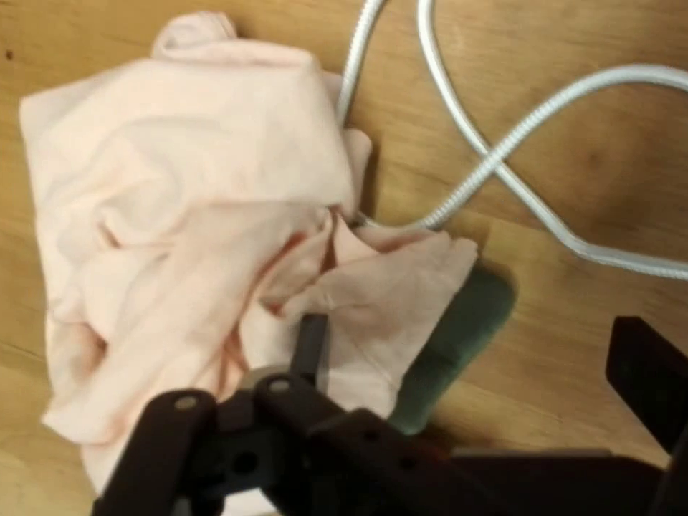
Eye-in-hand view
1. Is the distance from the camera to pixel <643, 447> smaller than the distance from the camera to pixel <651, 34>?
nope
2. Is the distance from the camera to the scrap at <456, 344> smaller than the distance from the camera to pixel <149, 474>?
nope
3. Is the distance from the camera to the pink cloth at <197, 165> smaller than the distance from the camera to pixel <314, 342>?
nope
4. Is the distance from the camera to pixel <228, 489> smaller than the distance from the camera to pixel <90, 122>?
yep
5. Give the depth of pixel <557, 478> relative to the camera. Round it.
3 in
